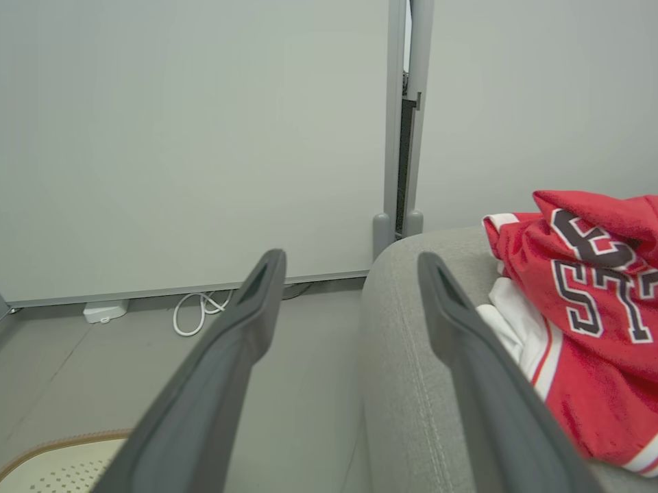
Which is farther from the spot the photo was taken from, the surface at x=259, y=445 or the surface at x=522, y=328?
the surface at x=259, y=445
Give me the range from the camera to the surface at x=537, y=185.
73.3cm
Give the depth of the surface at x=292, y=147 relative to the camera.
67.1cm
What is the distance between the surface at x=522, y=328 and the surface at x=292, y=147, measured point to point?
53.6cm
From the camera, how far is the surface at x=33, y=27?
54.2cm
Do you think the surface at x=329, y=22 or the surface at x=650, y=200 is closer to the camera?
the surface at x=650, y=200
